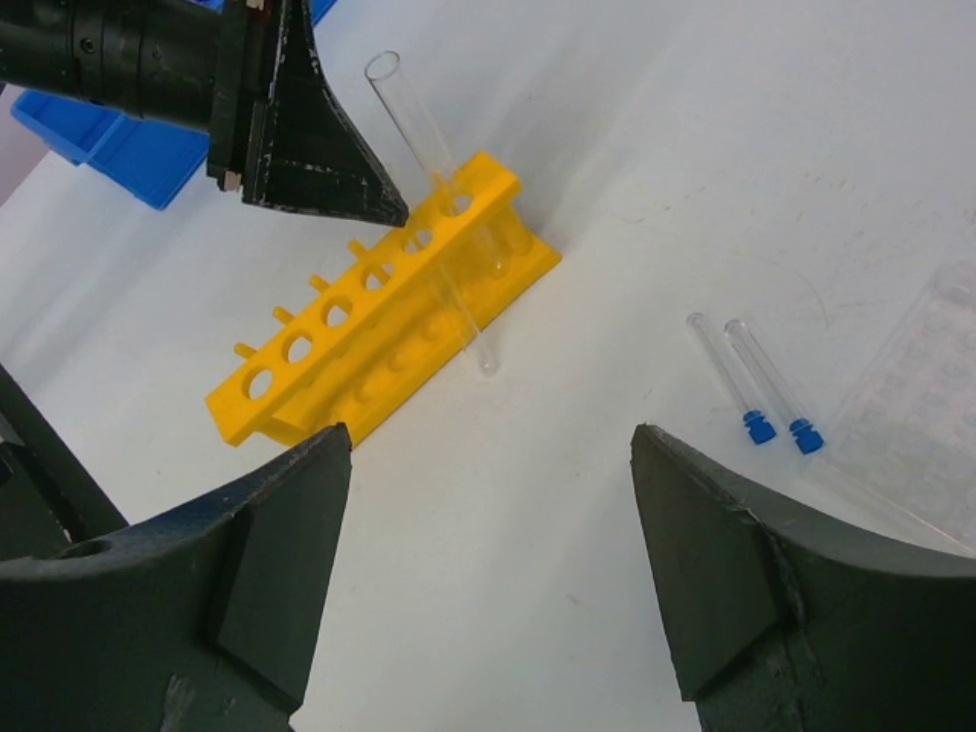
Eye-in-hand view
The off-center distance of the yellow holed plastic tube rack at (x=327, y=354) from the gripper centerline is ninety-nine millimetres left.
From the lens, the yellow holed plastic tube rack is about three hundred fifty-seven millimetres away.
